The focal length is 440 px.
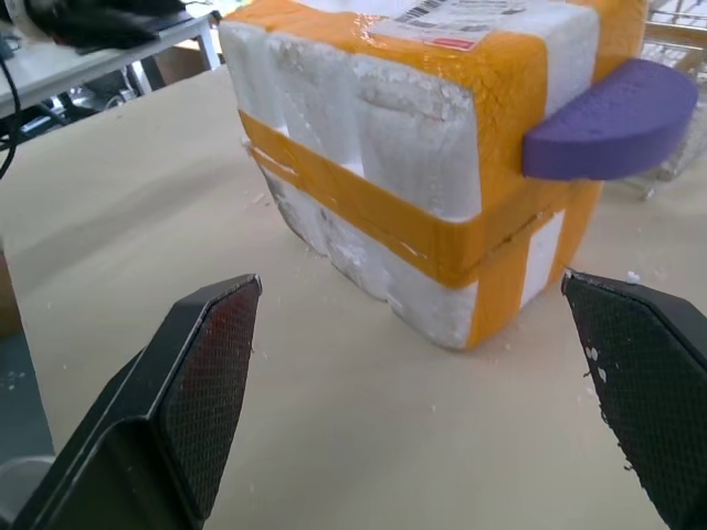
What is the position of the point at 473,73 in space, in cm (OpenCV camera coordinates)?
(4.7, -7.2, 16.4)

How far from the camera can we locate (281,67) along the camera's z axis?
0.257 m

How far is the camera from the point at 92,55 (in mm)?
1127

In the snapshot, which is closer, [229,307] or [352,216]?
[229,307]

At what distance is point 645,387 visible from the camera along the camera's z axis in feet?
0.238

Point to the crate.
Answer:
(486, 298)

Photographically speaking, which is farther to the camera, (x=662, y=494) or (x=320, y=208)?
(x=320, y=208)

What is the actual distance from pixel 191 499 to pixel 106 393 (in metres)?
0.020

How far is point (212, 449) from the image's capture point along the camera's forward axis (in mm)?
71

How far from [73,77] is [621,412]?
1347 millimetres

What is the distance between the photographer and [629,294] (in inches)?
3.13

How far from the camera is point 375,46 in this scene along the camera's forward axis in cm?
19.6

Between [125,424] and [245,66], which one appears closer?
[125,424]

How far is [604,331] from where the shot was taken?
0.280 feet

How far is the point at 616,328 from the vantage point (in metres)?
0.082

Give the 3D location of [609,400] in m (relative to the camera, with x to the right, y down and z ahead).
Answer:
(0.050, 0.027, 0.083)

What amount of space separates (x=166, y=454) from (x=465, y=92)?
0.155 m

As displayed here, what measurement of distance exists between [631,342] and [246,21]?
283mm
